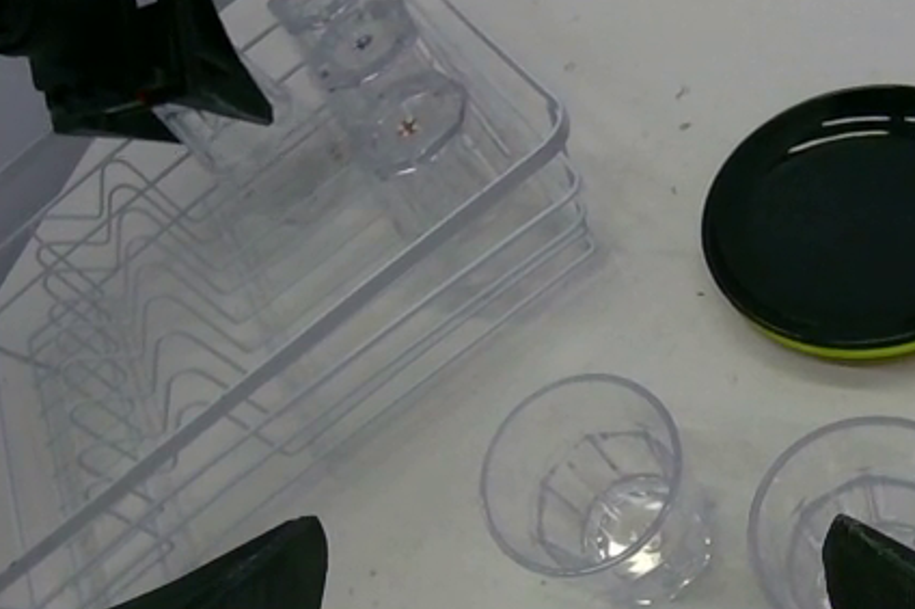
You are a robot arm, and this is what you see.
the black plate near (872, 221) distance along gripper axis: 24.6 centimetres
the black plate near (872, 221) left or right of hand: right
